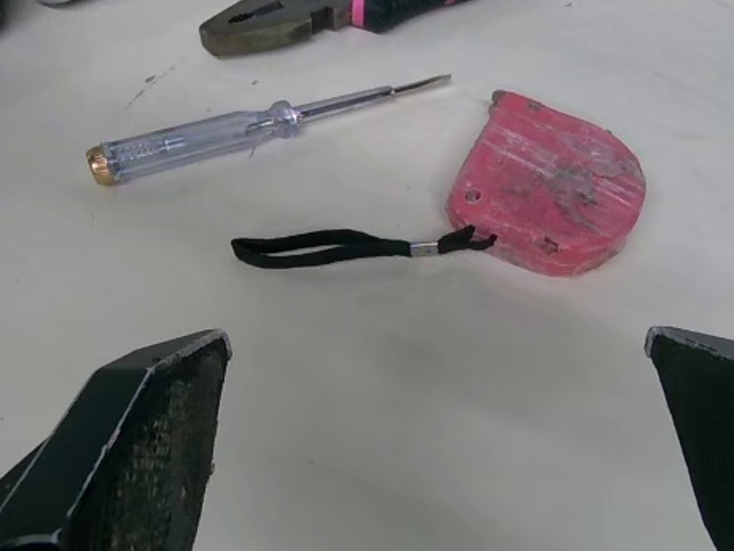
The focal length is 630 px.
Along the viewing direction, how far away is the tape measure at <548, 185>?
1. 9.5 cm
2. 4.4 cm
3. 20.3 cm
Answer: 3
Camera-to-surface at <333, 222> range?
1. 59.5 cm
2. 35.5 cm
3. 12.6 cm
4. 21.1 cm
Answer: 4
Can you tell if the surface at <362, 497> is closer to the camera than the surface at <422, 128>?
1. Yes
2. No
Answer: 1
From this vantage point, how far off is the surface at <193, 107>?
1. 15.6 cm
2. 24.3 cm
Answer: 2
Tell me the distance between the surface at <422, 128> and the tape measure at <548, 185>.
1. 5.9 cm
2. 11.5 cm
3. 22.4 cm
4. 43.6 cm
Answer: 1
